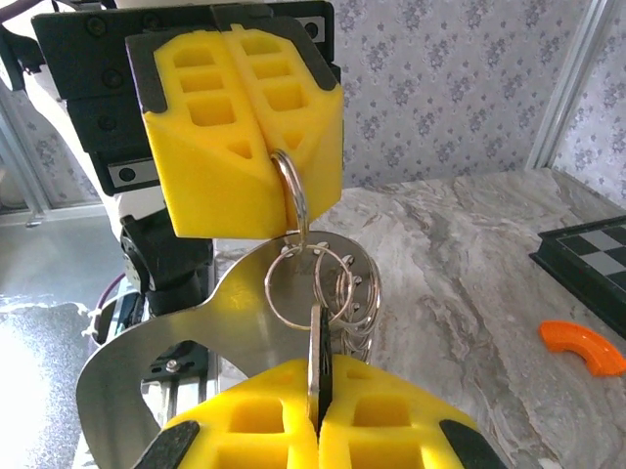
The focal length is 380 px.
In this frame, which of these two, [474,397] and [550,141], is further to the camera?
[550,141]

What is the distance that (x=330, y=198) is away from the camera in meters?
0.101

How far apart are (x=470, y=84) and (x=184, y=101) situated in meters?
0.771

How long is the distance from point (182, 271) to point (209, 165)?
1.115ft

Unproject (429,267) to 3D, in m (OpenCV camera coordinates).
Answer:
(0.169, 0.047, 0.559)

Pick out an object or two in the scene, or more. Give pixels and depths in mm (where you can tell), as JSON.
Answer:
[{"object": "flat silvery metal tag", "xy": [215, 303]}, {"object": "keyring", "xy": [299, 213]}, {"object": "checkerboard", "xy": [587, 254], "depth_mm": 519}, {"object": "keys", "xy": [314, 348]}]

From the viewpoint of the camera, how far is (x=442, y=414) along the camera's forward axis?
0.065 metres

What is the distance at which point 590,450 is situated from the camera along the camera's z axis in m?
0.353

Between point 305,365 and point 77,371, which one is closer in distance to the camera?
point 305,365

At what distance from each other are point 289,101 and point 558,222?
2.294ft

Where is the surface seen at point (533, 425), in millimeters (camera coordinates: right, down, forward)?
(215, 188, 372)

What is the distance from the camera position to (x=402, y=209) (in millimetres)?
682

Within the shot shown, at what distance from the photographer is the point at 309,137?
0.089 metres

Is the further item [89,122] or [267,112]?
[89,122]

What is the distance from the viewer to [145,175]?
15.3 centimetres

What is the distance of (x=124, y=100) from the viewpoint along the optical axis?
0.130 meters

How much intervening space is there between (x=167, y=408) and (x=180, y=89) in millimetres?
380

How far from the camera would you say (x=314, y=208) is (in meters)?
0.093
